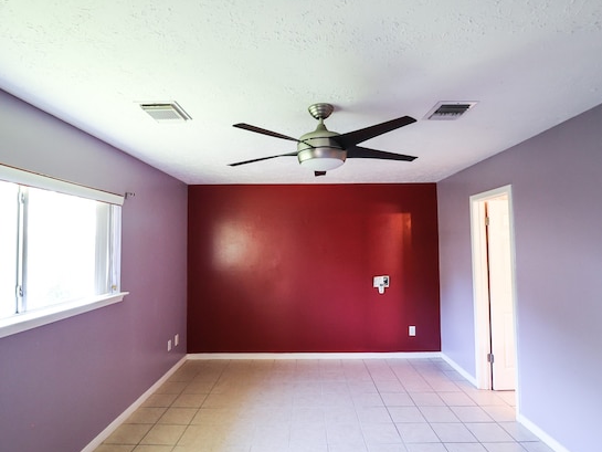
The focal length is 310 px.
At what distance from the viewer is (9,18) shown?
3.65ft

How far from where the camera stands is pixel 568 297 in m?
2.14

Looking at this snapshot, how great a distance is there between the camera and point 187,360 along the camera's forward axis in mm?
4128

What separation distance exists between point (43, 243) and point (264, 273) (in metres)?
2.61

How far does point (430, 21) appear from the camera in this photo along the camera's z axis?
3.77 ft

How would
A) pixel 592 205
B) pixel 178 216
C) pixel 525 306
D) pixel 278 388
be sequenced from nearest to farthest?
pixel 592 205 → pixel 525 306 → pixel 278 388 → pixel 178 216

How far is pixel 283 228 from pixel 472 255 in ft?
7.57

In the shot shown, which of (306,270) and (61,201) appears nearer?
(61,201)

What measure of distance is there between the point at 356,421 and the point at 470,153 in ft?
8.54

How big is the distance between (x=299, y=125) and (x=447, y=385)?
10.4 ft

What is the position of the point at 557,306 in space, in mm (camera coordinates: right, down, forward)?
(1836, 577, 2238)

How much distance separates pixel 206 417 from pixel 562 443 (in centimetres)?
275

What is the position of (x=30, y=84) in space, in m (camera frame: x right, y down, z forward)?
(-1.38, -0.72, 1.58)

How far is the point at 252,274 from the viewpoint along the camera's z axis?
4262 millimetres

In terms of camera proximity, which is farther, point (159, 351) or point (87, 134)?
point (159, 351)

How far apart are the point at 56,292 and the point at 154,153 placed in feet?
4.34

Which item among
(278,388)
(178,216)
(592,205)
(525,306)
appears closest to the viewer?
(592,205)

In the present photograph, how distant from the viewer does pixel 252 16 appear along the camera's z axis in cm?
112

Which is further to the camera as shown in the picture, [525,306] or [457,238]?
[457,238]

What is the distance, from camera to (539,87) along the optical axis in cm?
166

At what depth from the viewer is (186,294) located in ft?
13.8

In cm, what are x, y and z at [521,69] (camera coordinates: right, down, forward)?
(105, -74, 147)

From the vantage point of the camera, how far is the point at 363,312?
4241 mm
